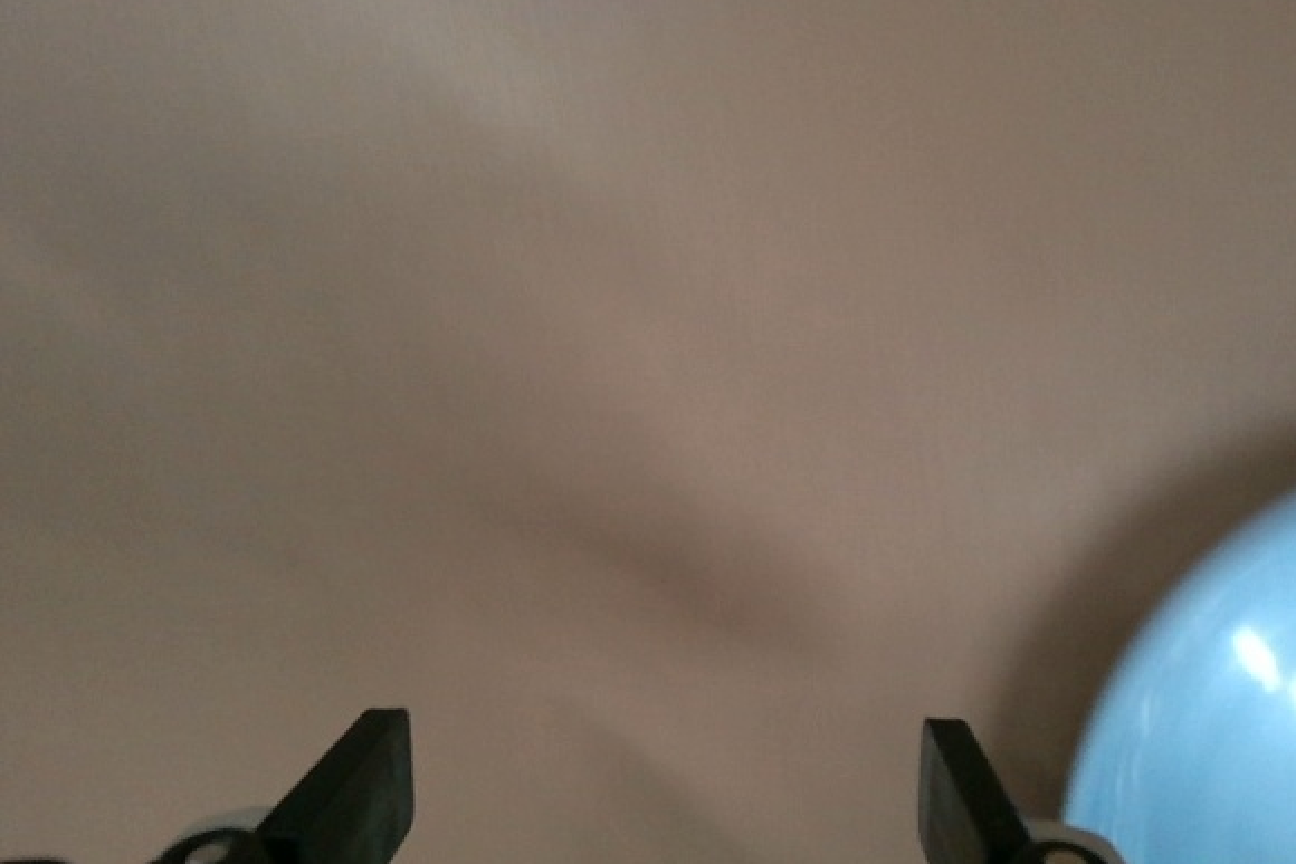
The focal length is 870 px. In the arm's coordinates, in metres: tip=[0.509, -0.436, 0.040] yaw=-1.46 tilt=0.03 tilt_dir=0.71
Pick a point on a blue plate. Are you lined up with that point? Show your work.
Blue plate: at (1272, 735)
Where the gripper would land: (684, 672)
Offset right in the picture ≈ 0.142 m
Offset up in the picture ≈ -0.018 m
Picture right, in the arm's axes = (cos(yaw), sin(yaw)) = (cos(-1.46), sin(-1.46)) = (0.111, -0.994)
Picture up, in the arm's axes = (-sin(yaw), cos(yaw)) = (0.994, 0.111)
Move = offset right × picture right + offset up × picture up = 0.142 × (0.111, -0.994) + (-0.018) × (0.994, 0.111) = (-0.002, -0.143) m
Goal = tip + move = (0.509, -0.436) + (-0.002, -0.143) = (0.507, -0.579) m
Distance to move = √((-0.002)² + (-0.143)²) = 0.143 m
Lined up (within 0.02 m)? 0.143 ≥ 0.02, so no
